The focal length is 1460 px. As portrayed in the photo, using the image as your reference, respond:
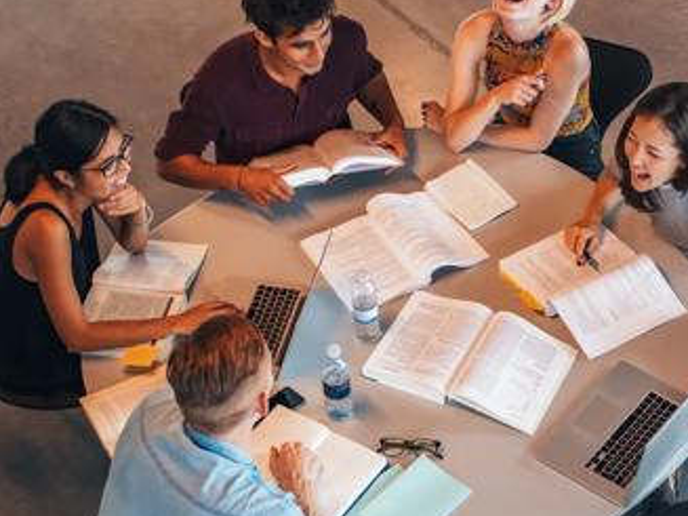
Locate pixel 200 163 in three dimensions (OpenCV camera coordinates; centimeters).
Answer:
(-39, -26, 416)

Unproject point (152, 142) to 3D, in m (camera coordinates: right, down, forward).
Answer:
(-0.68, -0.42, 5.48)

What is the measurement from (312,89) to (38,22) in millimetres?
2114

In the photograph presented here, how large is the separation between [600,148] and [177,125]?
1427 millimetres

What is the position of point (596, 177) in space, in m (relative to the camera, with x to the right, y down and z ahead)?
(0.78, -0.25, 4.51)

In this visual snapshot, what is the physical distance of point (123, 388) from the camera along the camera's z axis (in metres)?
3.63

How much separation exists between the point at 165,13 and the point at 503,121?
2.10m

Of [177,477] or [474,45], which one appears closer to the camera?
[177,477]

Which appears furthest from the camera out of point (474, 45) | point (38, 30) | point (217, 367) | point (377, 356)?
point (38, 30)

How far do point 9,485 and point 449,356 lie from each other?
1.58m

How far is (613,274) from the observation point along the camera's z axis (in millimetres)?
3750

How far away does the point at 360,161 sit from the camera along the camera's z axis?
4.07 m

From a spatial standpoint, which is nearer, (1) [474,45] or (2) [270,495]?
(2) [270,495]

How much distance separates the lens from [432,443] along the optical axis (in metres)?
3.46

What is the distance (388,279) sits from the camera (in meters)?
3.85

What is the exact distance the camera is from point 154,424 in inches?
120

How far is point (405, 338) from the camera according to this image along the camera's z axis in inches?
145

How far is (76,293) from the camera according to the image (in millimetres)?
3760

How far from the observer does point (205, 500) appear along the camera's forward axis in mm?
2922

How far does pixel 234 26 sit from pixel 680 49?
1.76 metres

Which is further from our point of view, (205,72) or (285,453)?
(205,72)

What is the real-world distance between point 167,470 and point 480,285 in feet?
3.90

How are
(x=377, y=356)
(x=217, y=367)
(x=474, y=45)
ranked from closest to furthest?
(x=217, y=367) → (x=377, y=356) → (x=474, y=45)
